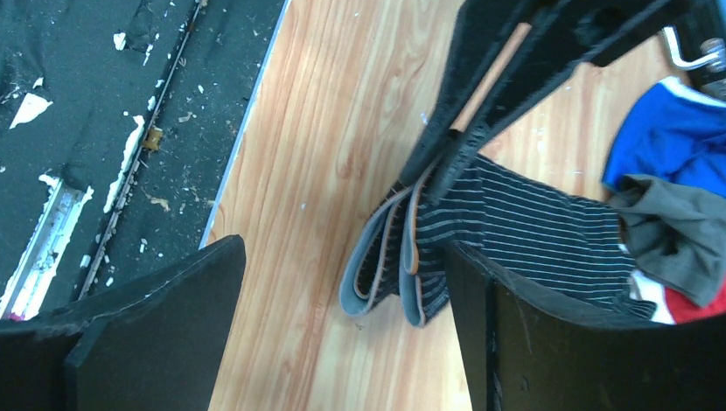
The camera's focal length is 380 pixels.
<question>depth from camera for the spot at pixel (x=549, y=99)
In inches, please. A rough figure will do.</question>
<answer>Approximately 12 inches.</answer>
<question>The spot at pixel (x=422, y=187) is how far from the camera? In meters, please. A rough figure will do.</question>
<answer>Around 0.14 meters.</answer>
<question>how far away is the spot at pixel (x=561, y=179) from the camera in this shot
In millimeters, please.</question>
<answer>It's 303 millimeters away.</answer>
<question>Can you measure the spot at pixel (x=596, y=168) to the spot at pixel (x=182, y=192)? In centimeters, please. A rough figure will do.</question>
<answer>Best guess: 33 centimeters.</answer>
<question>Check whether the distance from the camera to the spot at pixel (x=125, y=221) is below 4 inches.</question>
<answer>No.</answer>
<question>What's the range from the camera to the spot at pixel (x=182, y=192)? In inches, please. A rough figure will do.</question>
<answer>Close to 7 inches.</answer>
